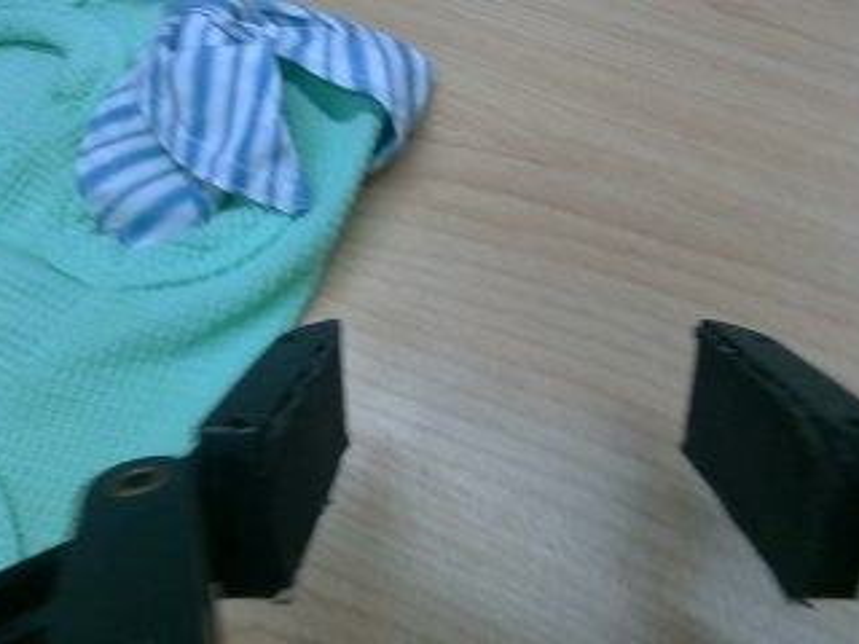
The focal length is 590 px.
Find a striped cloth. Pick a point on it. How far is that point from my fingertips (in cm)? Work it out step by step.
Where the fingertips would meet: at (515, 355), depth ≈ 11.2 cm
Striped cloth: at (186, 143), depth ≈ 13.8 cm
Ahead = object depth - fingertip depth = 13.8 - 11.2 = 2.6 cm
Right of the fingertips ≈ -7.6 cm
Down from the fingertips ≈ -4.9 cm
Total distance = √(ahead² + right² + down²) = √(2.6² + (-7.6)² + (-4.9)²) = 9.4 cm
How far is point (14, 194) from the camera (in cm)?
15.3
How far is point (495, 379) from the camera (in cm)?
12.5
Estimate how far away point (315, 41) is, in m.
0.15
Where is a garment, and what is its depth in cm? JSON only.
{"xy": [79, 342], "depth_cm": 12.9}
